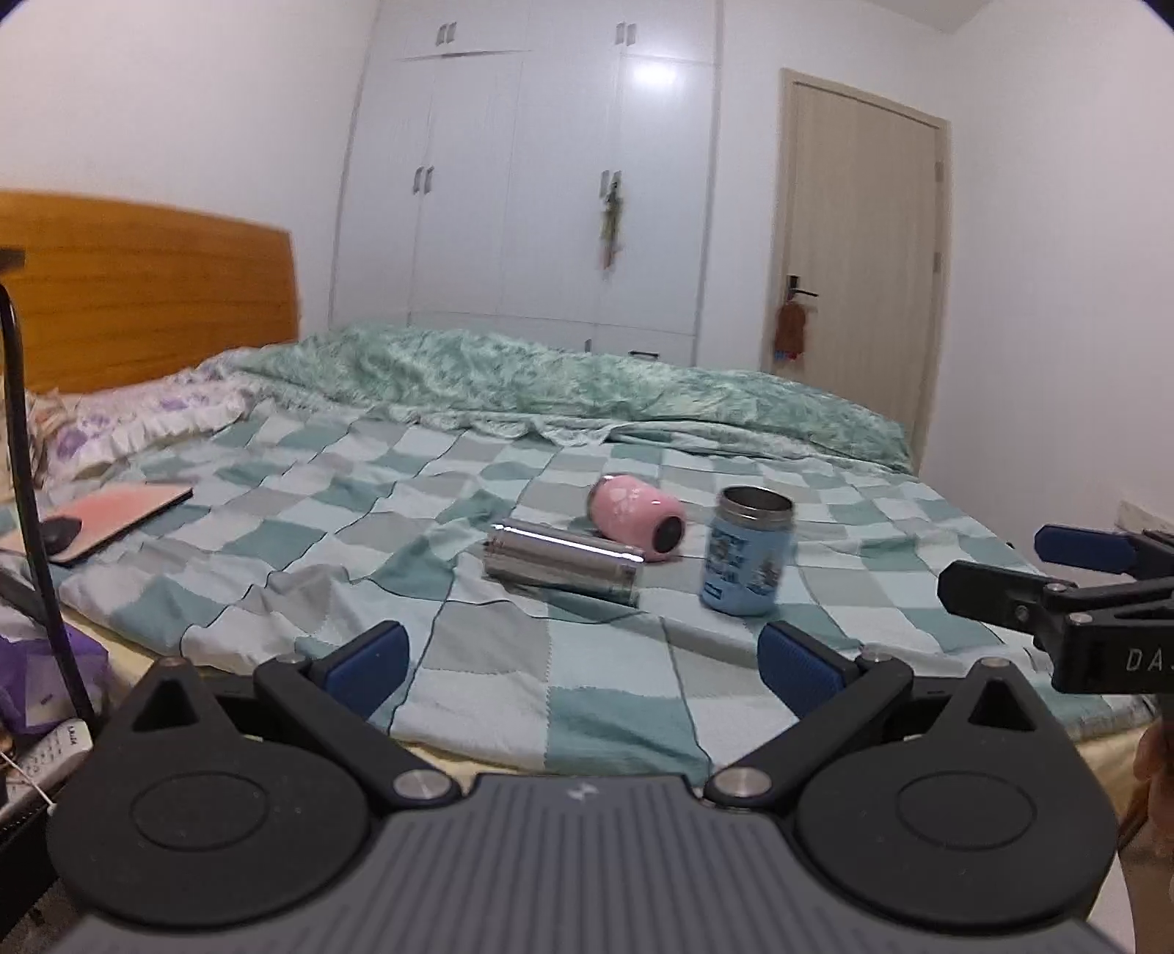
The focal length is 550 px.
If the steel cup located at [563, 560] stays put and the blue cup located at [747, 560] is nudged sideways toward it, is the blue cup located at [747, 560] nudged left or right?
Left.

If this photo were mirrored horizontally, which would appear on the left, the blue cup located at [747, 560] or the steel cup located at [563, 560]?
The blue cup.

